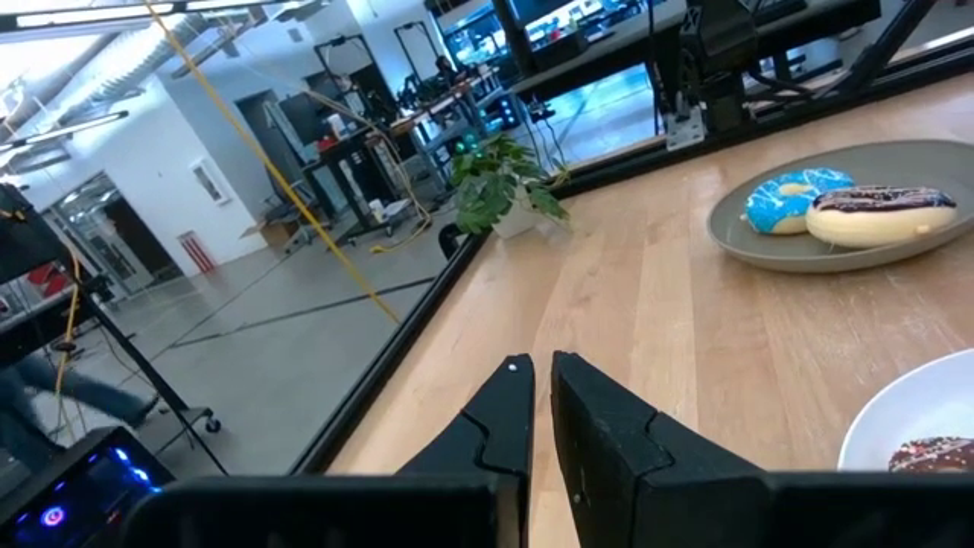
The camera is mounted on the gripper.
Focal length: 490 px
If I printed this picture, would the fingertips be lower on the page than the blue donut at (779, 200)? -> yes
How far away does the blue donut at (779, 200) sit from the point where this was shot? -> about 407 mm
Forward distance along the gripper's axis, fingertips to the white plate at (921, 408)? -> about 100 mm
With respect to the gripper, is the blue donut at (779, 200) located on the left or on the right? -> right
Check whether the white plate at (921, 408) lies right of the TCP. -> yes
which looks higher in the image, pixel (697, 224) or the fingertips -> pixel (697, 224)
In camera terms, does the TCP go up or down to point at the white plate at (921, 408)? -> down
